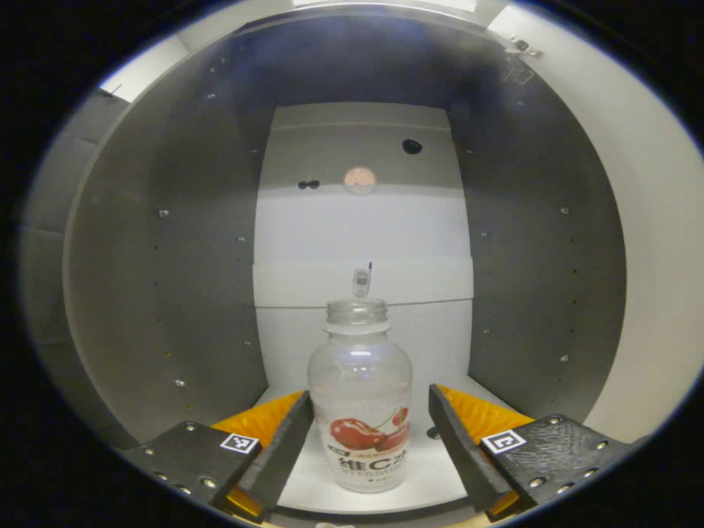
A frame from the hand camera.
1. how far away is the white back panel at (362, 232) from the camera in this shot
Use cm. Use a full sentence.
The z-distance from the camera to the white back panel at (362, 232) is 37.5 cm.
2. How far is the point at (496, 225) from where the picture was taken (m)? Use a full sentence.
Looking through the camera, the point at (496, 225) is about 0.281 m away.
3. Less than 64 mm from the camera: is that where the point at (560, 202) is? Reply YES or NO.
NO
